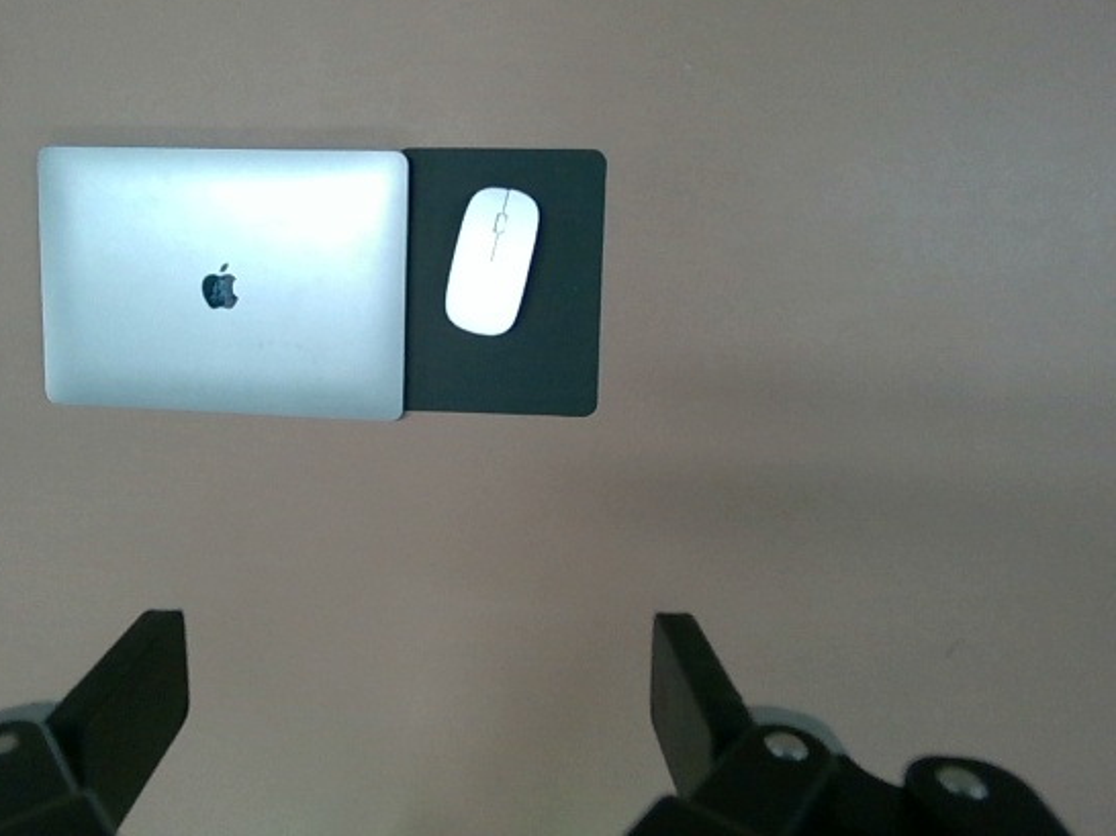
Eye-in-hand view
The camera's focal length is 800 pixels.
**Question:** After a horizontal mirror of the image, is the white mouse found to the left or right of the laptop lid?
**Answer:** Left

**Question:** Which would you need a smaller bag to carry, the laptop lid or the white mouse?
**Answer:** The white mouse

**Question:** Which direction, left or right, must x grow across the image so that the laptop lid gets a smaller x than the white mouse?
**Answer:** Right

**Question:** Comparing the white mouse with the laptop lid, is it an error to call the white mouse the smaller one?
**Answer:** No

